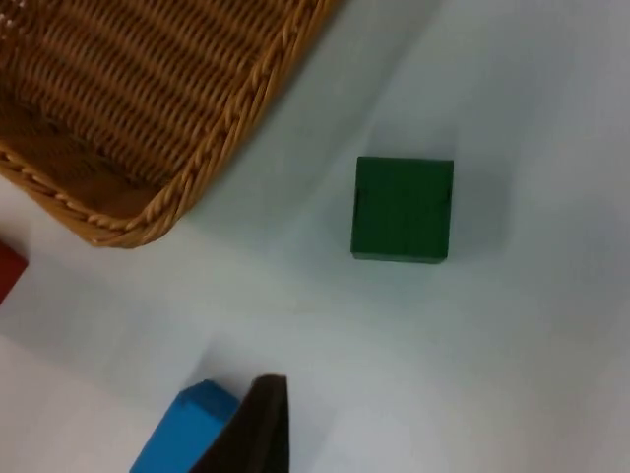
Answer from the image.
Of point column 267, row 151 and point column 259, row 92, point column 259, row 92 is higher.
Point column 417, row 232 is 1.9 inches above the work surface.
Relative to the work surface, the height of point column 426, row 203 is 1.9 inches.
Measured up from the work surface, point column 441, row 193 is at 1.9 inches.
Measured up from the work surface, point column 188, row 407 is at 1.9 inches.
